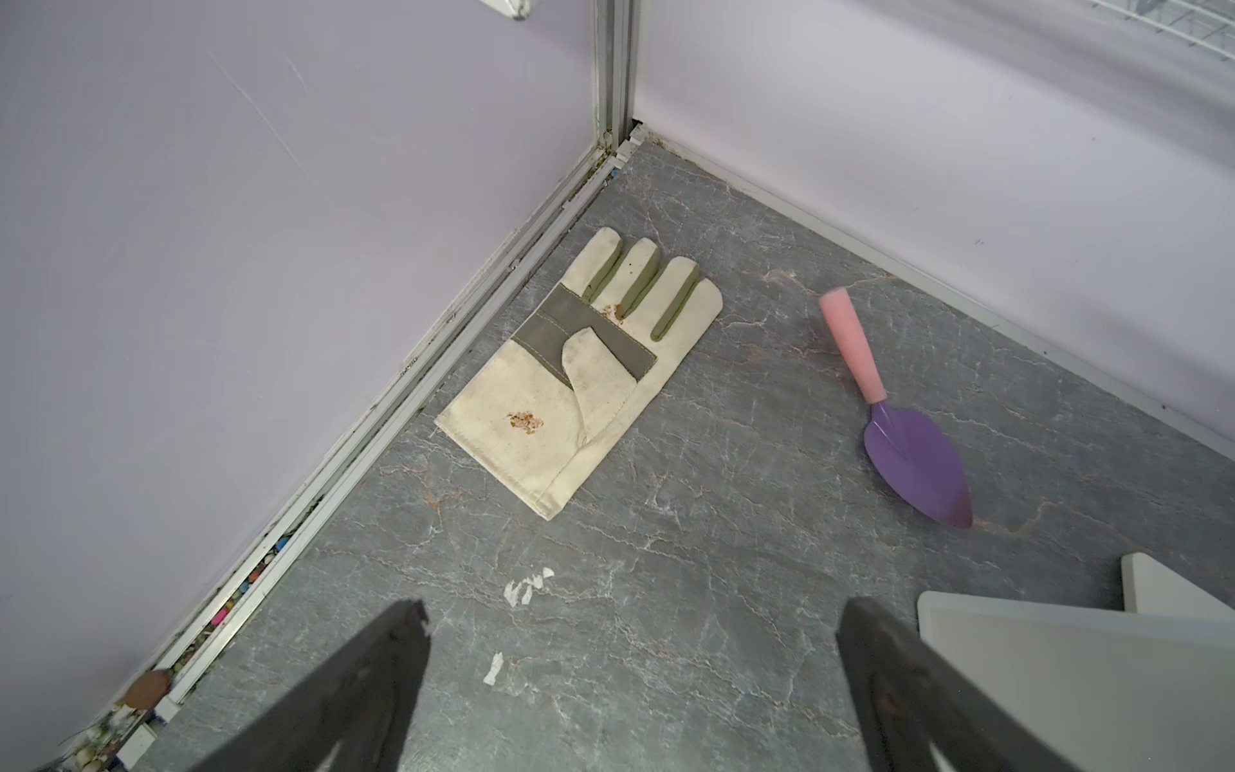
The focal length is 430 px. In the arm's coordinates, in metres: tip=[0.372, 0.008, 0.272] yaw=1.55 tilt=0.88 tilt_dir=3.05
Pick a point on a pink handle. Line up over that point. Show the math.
Pink handle: at (833, 303)
Going straight down, the gripper lands at: (596, 594)
Offset right in the image ≈ 0.207 m
Offset up in the image ≈ 0.222 m
Image right, in the arm's axes = (cos(yaw), sin(yaw)) = (cos(1.55), sin(1.55)) = (0.021, 1.000)
Image up, in the arm's axes = (-sin(yaw), cos(yaw)) = (-1.000, 0.021)
Move = offset right · image right + offset up · image up = 0.207 · (0.021, 1.000) + 0.222 · (-1.000, 0.021) = (-0.218, 0.212) m
Target = tip + move = (0.372, 0.008) + (-0.218, 0.212) = (0.154, 0.220) m
Length of the move = √((-0.218)² + 0.212²) = 0.304 m
Lined up to begin with (within 0.02 m)? 0.304 ≥ 0.02, so no
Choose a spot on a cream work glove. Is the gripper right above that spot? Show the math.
Cream work glove: at (572, 379)
Going straight down, the gripper lands at: (596, 594)
Offset right in the image ≈ -0.024 m
Offset up in the image ≈ 0.162 m
Image right, in the arm's axes = (cos(yaw), sin(yaw)) = (cos(1.55), sin(1.55)) = (0.021, 1.000)
Image up, in the arm's axes = (-sin(yaw), cos(yaw)) = (-1.000, 0.021)
Move = offset right · image right + offset up · image up = -0.024 · (0.021, 1.000) + 0.162 · (-1.000, 0.021) = (-0.163, -0.021) m
Target = tip + move = (0.372, 0.008) + (-0.163, -0.021) = (0.209, -0.013) m
Length of the move = √((-0.163)² + (-0.021)²) = 0.164 m
Lined up (within 0.02 m)? 0.164 ≥ 0.02, so no
